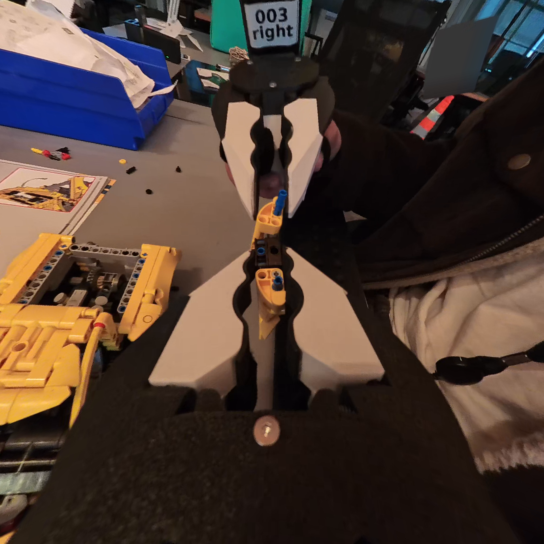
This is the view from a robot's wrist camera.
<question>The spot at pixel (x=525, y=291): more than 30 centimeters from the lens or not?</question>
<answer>no</answer>
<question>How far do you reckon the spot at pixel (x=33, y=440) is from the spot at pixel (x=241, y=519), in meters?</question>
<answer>0.154 meters</answer>
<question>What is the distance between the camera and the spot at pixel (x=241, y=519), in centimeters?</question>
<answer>3.9 centimeters</answer>
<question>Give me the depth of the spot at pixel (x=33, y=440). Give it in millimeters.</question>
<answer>121 millimeters</answer>
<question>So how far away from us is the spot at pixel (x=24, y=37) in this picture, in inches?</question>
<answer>13.0 inches</answer>
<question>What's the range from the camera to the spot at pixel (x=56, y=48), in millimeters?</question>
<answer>329 millimeters</answer>
